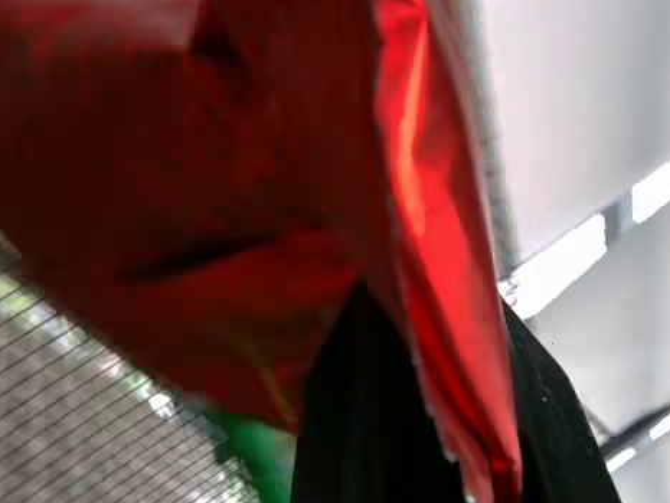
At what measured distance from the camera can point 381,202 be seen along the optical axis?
0.068 m

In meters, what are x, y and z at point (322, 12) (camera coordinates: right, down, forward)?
(-0.002, -0.030, 0.071)

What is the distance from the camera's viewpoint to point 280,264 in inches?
3.88

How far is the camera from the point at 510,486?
0.215 feet

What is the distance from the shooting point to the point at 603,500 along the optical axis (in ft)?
0.206

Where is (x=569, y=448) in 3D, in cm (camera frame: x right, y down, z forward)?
(2.7, 2.3, 6.5)

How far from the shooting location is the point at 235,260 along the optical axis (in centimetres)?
10.3

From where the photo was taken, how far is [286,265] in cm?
9.8

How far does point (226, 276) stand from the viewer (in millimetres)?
104

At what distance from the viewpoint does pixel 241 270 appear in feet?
0.334

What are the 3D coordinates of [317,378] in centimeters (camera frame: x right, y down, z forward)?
(-0.2, 1.6, 7.3)

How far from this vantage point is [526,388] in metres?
0.069
